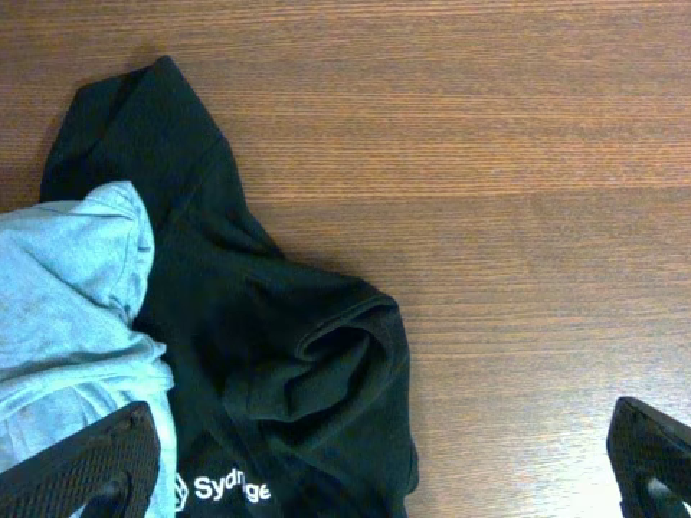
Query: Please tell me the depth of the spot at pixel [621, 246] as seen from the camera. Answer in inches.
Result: 11.5 in or so.
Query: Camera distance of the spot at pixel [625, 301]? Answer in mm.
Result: The depth is 292 mm.
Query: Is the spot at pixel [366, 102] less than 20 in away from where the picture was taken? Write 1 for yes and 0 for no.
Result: 1
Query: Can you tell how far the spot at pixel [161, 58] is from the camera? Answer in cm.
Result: Somewhere near 28.3 cm.
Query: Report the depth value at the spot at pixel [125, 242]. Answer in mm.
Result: Around 259 mm.
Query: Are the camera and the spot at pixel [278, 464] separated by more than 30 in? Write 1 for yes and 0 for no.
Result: 0
